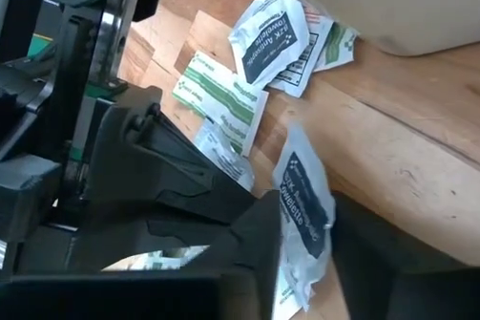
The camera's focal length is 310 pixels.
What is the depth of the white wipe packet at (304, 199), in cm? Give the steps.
Physical size ≈ 6.2 cm
Edge pixels: (298, 125), (312, 283)
Apparent size = √((312 - 298)² + (283 - 125)²) = 159 px
Depth = focal length · physical size / apparent size = 310 · 6.2 / 159 = 12.1 cm
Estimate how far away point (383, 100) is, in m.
0.115
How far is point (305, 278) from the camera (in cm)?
11.6
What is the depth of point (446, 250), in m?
0.095
